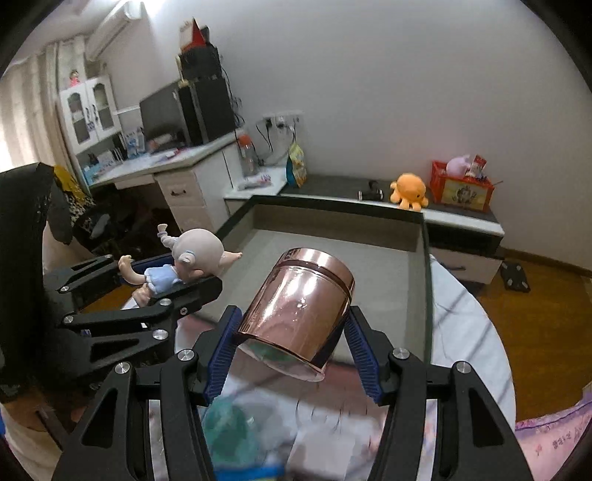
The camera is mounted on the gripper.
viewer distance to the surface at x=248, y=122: 122.1 cm
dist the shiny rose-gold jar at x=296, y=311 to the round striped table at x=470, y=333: 23.4 cm
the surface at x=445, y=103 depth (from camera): 76.1 cm
